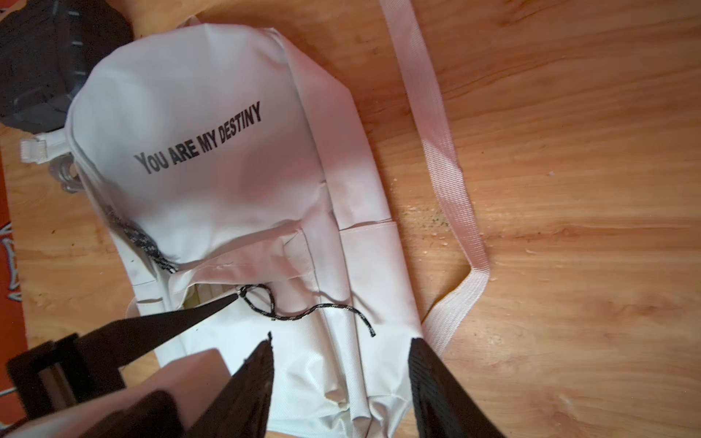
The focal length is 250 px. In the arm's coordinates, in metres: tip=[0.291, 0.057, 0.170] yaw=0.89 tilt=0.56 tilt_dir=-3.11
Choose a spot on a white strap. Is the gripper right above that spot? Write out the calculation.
White strap: pixel (449, 312)
Where the gripper would land: (395, 266)
Offset right in the picture ≈ 0.045 m
Offset up in the picture ≈ -0.043 m
Picture right, in the arm's axes = (cos(yaw), sin(yaw)) = (cos(0.89), sin(0.89)) = (0.629, 0.777)
Picture up, in the arm's axes = (-sin(yaw), cos(yaw)) = (-0.777, 0.629)
Move = offset right * picture right + offset up * picture up = 0.045 * (0.629, 0.777) + (-0.043) * (-0.777, 0.629) = (0.062, 0.008) m
New position = tip + move = (0.291, 0.057) + (0.062, 0.008) = (0.353, 0.065) m
Length of the move = sqrt(0.062^2 + 0.008^2) = 0.063 m
Lined up (within 0.02 m)? 0.063 >= 0.02, so no
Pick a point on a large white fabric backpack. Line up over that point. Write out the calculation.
Large white fabric backpack: pixel (215, 134)
Where the gripper would land: (395, 266)
Offset right in the picture ≈ -0.184 m
Offset up in the picture ≈ 0.117 m
Picture right, in the arm's axes = (cos(yaw), sin(yaw)) = (cos(0.89), sin(0.89)) = (0.629, 0.777)
Picture up, in the arm's axes = (-sin(yaw), cos(yaw)) = (-0.777, 0.629)
Move = offset right * picture right + offset up * picture up = -0.184 * (0.629, 0.777) + 0.117 * (-0.777, 0.629) = (-0.207, -0.069) m
New position = tip + move = (0.291, 0.057) + (-0.207, -0.069) = (0.084, -0.012) m
Length of the move = sqrt((-0.207)^2 + (-0.069)^2) = 0.218 m
Lined up before the move (within 0.02 m)? 0.218 >= 0.02, so no
